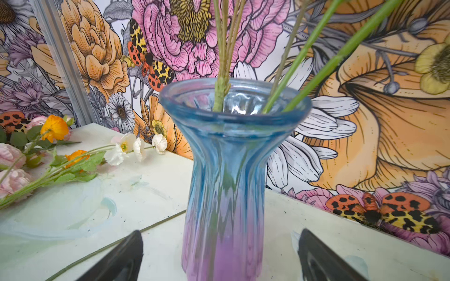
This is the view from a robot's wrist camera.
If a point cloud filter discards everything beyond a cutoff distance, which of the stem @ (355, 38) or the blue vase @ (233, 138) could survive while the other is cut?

the blue vase

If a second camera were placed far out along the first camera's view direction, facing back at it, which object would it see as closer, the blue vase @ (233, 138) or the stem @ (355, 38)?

the stem

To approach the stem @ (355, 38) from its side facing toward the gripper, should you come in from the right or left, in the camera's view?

left

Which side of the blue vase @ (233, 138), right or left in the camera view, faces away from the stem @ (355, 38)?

left

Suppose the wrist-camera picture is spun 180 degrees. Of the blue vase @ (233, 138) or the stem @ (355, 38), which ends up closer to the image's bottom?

the stem

